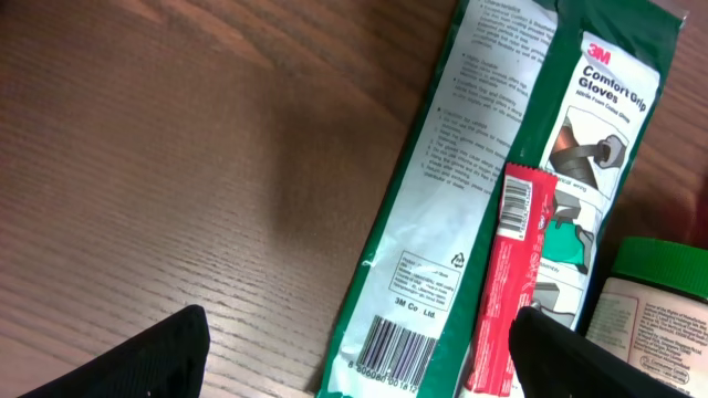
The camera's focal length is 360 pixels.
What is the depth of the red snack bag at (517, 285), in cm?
20.3
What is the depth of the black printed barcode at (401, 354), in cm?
19.1
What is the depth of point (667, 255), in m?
0.18
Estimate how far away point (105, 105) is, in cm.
18.2
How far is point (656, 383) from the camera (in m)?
0.06
